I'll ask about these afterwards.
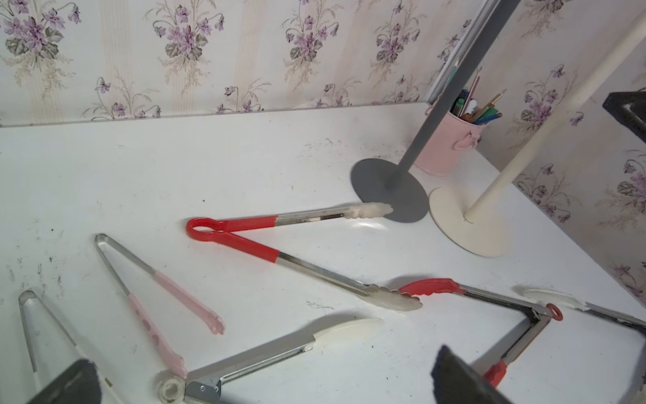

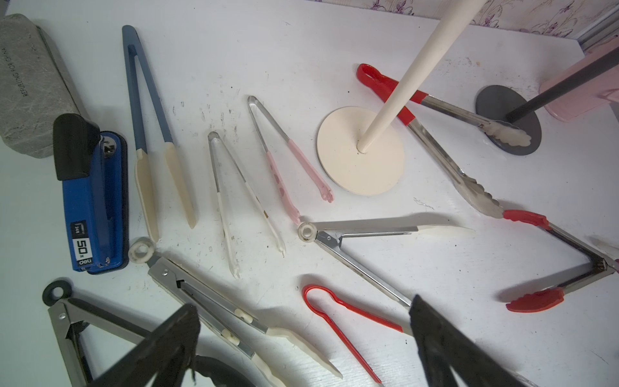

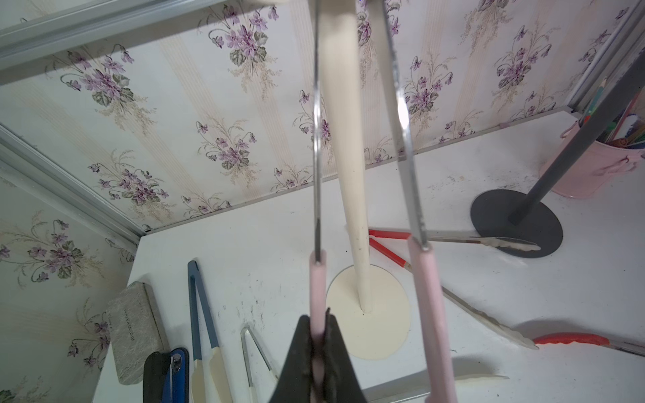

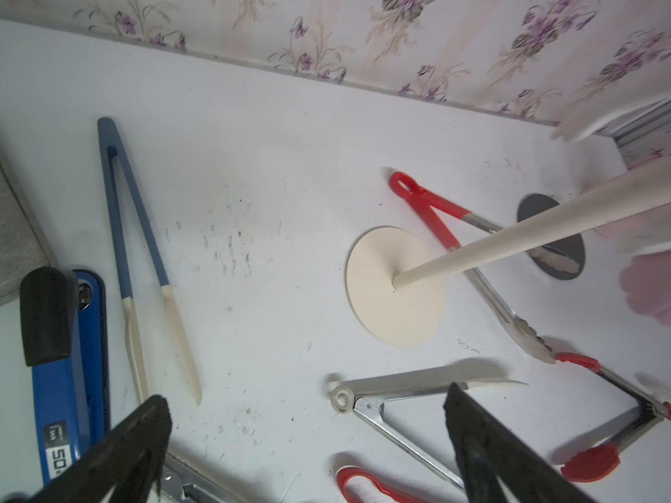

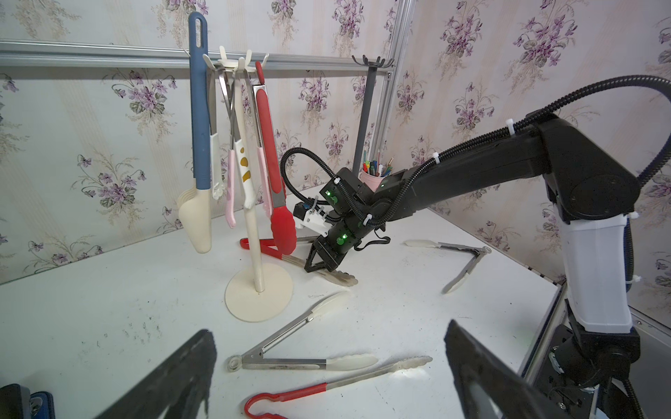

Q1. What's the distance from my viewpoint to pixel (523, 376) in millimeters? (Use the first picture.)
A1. approximately 474 mm

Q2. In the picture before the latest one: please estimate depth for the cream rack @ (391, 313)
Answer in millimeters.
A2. approximately 345 mm

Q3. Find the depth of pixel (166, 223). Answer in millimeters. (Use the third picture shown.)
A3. approximately 568 mm

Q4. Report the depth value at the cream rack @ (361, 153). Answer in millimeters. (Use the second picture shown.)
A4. approximately 326 mm

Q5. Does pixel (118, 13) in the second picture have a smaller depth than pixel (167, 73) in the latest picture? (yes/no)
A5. yes

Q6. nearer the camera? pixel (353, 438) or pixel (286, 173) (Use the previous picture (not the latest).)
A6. pixel (353, 438)

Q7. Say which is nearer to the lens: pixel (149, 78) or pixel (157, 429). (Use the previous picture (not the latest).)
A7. pixel (157, 429)

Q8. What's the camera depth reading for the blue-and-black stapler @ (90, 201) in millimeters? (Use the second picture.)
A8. approximately 210 mm

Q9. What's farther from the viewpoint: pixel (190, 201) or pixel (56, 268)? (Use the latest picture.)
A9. pixel (56, 268)

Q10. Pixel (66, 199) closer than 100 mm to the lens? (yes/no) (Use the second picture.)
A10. no

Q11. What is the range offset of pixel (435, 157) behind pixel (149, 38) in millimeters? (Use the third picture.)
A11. approximately 225 mm

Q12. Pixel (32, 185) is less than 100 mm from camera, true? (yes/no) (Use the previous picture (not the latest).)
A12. no

